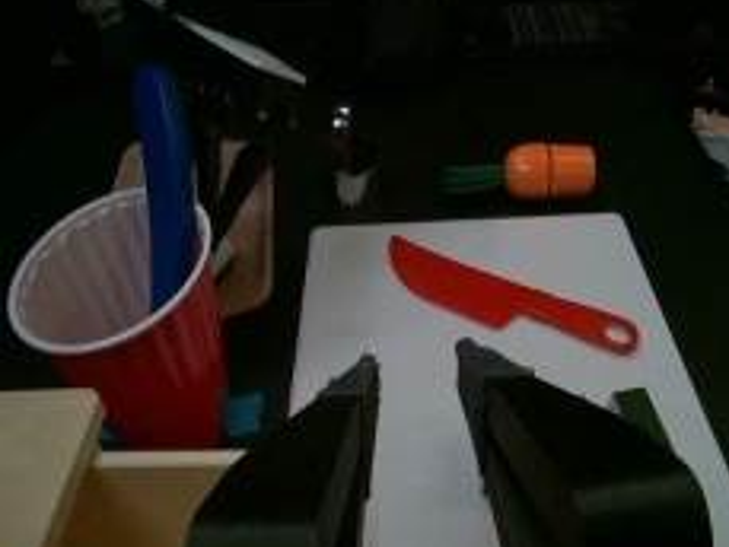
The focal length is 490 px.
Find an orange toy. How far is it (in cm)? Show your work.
Position in the image: (549, 170)
Endpoints: (447, 171), (593, 171)
Size in the image = 593 - 447 = 146 px
Real size ~ 11.8 cm
Depth = focal length * real size / size in the image = 490 * 11.8 / 146 = 39.6 cm
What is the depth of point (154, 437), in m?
0.25
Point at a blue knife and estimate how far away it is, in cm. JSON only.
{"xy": [160, 182], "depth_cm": 25.1}
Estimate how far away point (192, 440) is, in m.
0.27
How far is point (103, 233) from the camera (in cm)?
27.1
